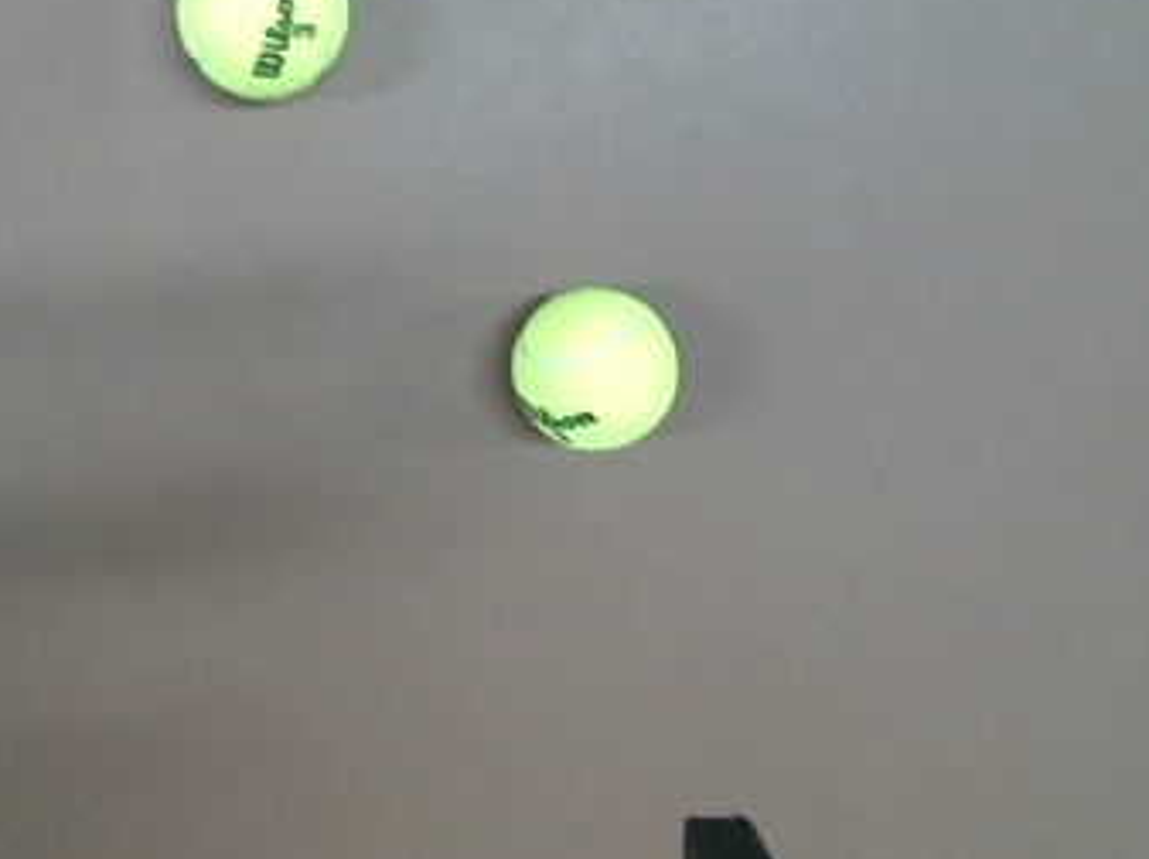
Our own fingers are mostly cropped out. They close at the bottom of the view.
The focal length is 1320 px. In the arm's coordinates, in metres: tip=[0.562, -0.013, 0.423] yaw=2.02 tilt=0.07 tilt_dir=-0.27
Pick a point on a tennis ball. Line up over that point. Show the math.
Tennis ball: at (264, 15)
Spot straight below the gripper: (392, 337)
Offset right in the image: about -0.045 m
Offset up in the image: about 0.134 m
Image right, in the arm's axes = (cos(yaw), sin(yaw)) = (cos(2.02), sin(2.02)) = (-0.434, 0.901)
Image up, in the arm's axes = (-sin(yaw), cos(yaw)) = (-0.901, -0.434)
Move = offset right * image right + offset up * image up = -0.045 * (-0.434, 0.901) + 0.134 * (-0.901, -0.434) = (-0.101, -0.099) m
Target = tip + move = (0.562, -0.013) + (-0.101, -0.099) = (0.461, -0.112) m
Length of the move = sqrt((-0.101)^2 + (-0.099)^2) = 0.141 m
Already lined up (within 0.02 m)? 0.141 >= 0.02, so no
